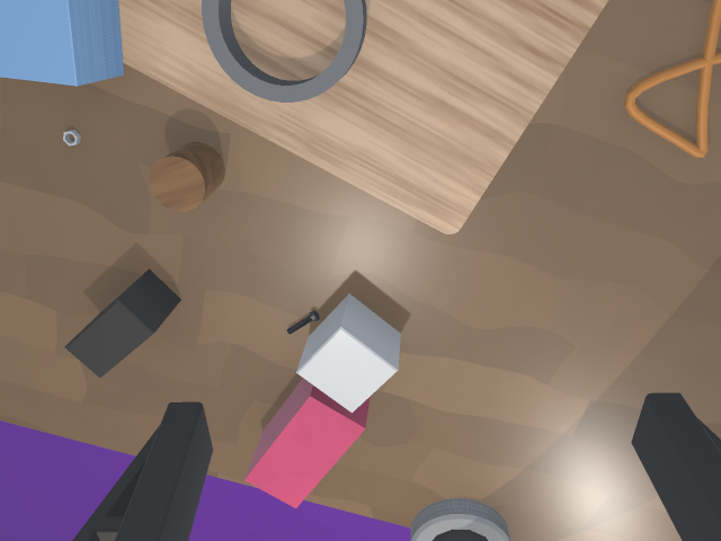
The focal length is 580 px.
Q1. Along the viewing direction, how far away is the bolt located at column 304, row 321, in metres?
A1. That's 0.44m.

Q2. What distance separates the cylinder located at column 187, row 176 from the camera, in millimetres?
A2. Roughly 367mm.

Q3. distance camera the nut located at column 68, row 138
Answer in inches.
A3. I'd say 16in.

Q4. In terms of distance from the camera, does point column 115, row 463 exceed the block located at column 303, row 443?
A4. Yes.

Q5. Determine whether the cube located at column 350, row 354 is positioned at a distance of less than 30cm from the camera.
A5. No.

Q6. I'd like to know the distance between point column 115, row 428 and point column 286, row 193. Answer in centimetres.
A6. Around 28cm, point to point.

